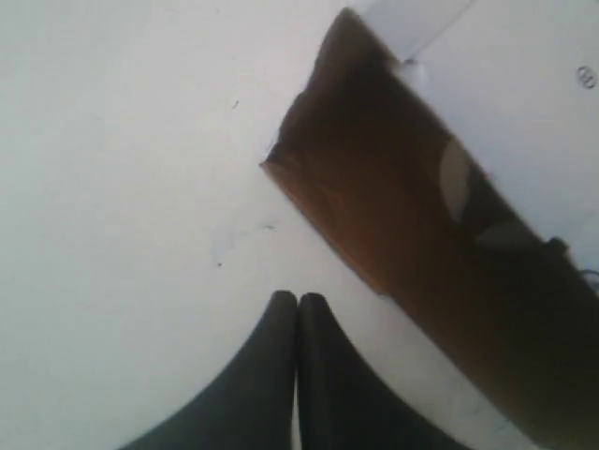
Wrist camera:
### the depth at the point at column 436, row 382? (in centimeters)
Approximately 26.2 cm.

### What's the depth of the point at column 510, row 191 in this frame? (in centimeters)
Approximately 29.8 cm.

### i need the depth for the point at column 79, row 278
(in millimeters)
Approximately 216 mm.

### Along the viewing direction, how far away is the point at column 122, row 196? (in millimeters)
Approximately 227 mm.

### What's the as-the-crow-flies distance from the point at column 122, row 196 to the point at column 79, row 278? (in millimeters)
Approximately 43 mm.

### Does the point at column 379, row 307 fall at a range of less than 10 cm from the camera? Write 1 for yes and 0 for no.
0

